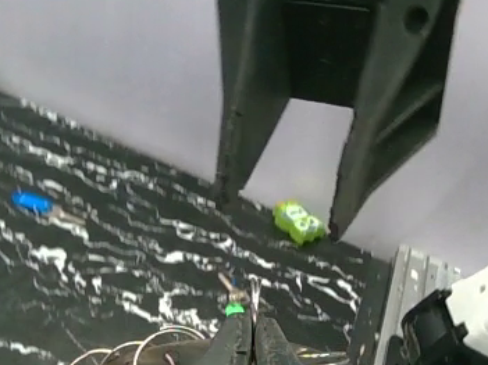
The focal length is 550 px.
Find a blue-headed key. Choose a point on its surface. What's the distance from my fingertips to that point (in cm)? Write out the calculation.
Where the fingertips would meet: at (252, 327), depth ≈ 14.9 cm
Blue-headed key: at (29, 201), depth ≈ 66.2 cm
Forward = object depth − fingertip depth = 66.2 − 14.9 = 51.3 cm
Right of the fingertips ≈ -27.8 cm
Down from the fingertips ≈ -9.1 cm
Straight-line distance = √(forward² + right² + down²) = √(51.3² + (-27.8)² + (-9.1)²) = 59.1 cm
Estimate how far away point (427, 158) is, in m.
0.723
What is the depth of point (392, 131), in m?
0.207
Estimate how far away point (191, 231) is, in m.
0.710
